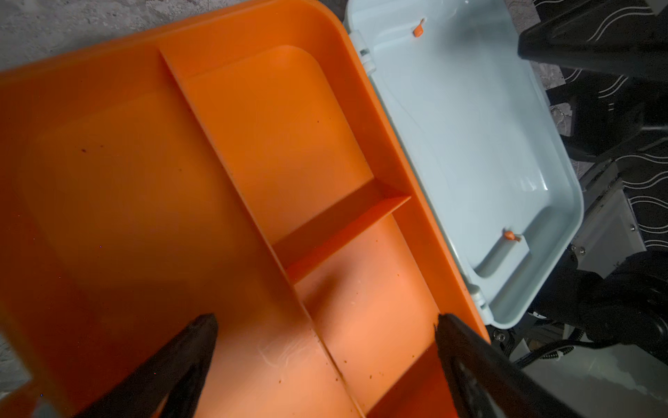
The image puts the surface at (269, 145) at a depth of 5.3 inches.
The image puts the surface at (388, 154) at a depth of 5.2 inches.
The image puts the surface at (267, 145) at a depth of 5.2 inches.
